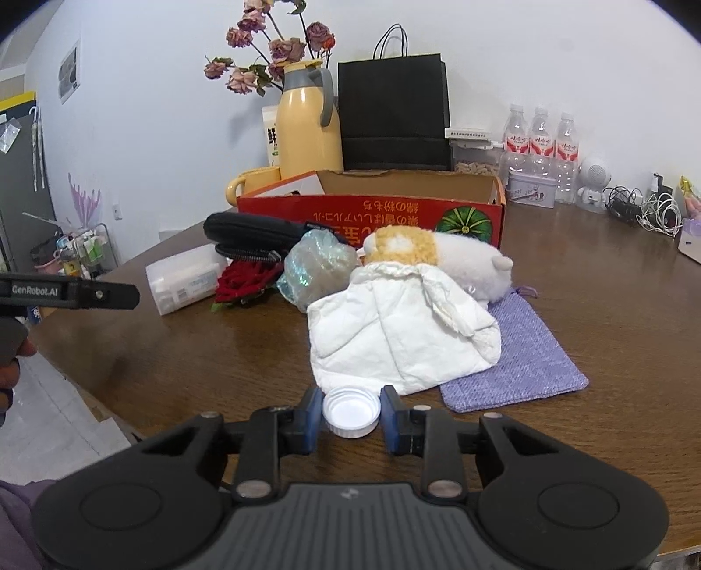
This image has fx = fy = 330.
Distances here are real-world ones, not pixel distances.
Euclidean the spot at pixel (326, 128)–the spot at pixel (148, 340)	21 in
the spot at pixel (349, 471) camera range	6 in
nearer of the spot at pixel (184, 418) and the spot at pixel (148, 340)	the spot at pixel (184, 418)
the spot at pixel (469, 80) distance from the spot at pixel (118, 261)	76 in
